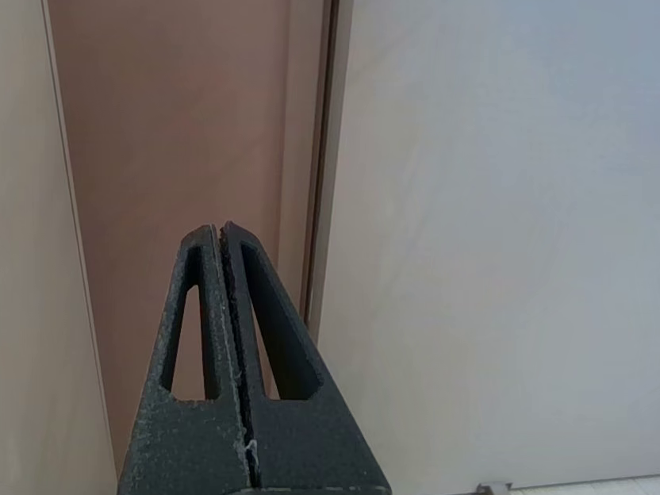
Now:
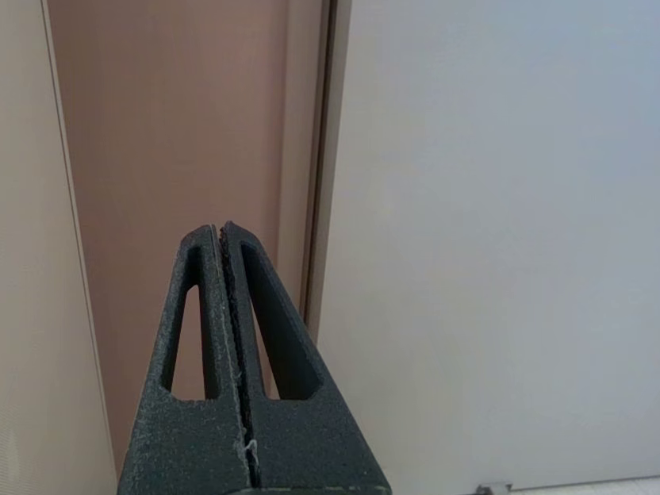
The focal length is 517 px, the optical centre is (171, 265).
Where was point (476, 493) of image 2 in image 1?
[476, 492]
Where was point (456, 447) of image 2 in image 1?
[456, 445]
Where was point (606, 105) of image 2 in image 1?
[608, 104]
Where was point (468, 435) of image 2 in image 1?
[468, 434]
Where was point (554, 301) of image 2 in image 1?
[555, 300]
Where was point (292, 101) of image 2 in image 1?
[293, 99]
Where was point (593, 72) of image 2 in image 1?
[595, 70]
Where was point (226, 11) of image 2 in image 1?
[227, 8]
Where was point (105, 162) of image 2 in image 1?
[104, 160]
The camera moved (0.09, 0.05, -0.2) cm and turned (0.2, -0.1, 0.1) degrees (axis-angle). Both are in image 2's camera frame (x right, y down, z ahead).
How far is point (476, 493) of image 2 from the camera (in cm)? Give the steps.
Match in image 1: (476, 492)
Lens distortion: small
With the camera's turn undone = (476, 492) rotated by (-0.2, 0.1, -0.1) degrees = (478, 494)
Shift in x = 478 - 476 = 2 px, too small to triangulate
Depth ≈ 82.5 cm
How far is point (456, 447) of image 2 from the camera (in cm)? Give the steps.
Match in image 1: (456, 445)
Lens distortion: small
With the camera's turn undone = (456, 445) rotated by (-0.2, 0.1, -0.1) degrees = (458, 447)
Shift in x = 458 - 456 = 2 px, too small to triangulate
Depth ≈ 77.5 cm
